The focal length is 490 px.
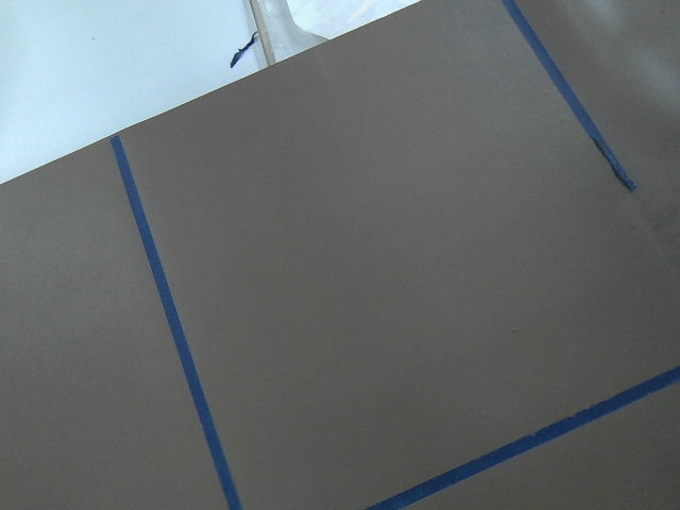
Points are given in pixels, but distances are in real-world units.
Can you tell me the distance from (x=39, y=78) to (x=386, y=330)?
54.4 cm

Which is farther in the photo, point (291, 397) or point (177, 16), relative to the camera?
point (177, 16)

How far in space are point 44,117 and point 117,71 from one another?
4.08 inches

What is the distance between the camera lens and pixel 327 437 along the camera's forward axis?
0.40m

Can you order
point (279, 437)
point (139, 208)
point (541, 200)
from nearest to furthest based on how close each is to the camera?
point (279, 437) → point (541, 200) → point (139, 208)

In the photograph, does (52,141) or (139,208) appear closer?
(139,208)

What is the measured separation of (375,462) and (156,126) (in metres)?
0.37

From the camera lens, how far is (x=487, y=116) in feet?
1.48

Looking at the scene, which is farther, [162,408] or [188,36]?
[188,36]

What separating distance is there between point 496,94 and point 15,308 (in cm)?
48.1

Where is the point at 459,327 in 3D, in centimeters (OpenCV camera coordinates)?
(9.8, 5.8, 40.7)

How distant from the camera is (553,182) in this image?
43.0 centimetres

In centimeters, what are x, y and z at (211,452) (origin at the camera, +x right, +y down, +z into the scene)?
(-10.4, 15.8, 40.2)

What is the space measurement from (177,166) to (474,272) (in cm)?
28.9

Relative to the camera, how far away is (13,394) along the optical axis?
42.8 centimetres

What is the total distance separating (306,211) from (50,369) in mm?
263

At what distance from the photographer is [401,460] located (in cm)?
38.7

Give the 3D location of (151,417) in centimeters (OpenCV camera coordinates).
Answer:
(-15.8, 13.3, 41.3)

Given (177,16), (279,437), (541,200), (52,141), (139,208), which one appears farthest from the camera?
(177,16)

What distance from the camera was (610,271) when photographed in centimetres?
40.7

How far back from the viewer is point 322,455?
0.39 m

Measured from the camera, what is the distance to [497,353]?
15.74 inches

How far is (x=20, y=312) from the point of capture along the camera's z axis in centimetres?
44.6
